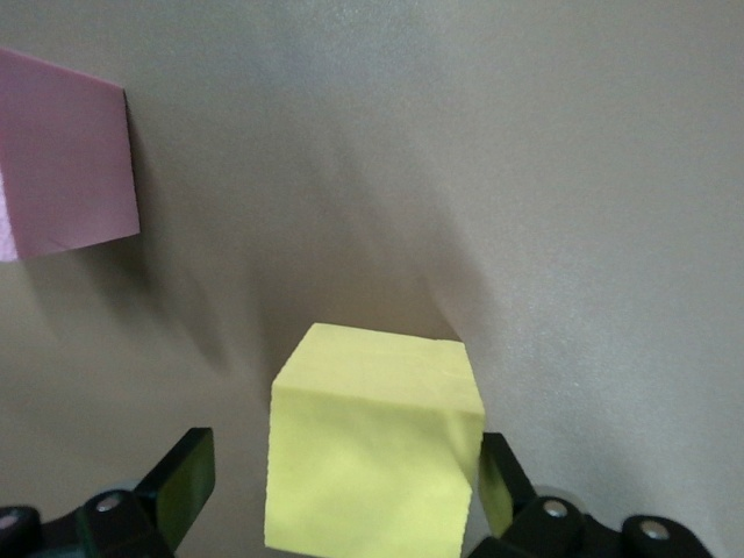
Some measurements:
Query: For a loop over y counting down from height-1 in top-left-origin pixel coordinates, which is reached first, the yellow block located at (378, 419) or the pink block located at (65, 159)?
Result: The yellow block.
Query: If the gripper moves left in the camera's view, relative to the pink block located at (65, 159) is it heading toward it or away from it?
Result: Toward it.
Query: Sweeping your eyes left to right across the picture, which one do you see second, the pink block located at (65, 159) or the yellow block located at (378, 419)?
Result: The yellow block.
